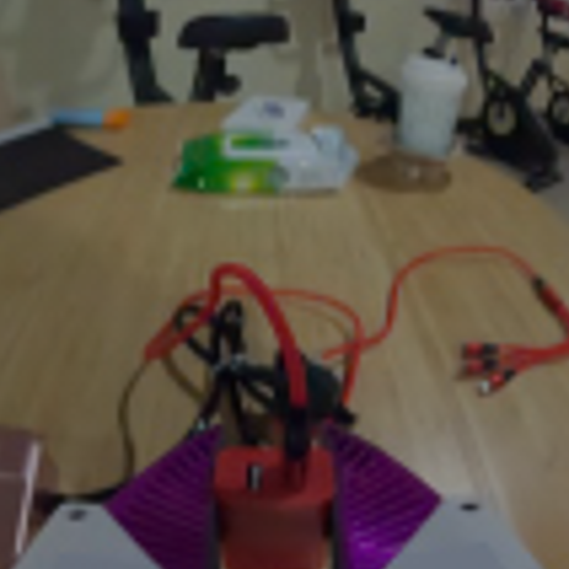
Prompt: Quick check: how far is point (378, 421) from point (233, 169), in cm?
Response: ~33.5 centimeters

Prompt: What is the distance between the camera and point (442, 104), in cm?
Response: ~53.2 centimeters

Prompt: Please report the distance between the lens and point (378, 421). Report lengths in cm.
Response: ~27.6 centimeters

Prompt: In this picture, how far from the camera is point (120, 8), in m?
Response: ~1.397 meters

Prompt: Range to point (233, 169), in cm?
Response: ~50.9 centimeters

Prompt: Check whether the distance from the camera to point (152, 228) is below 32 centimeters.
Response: no

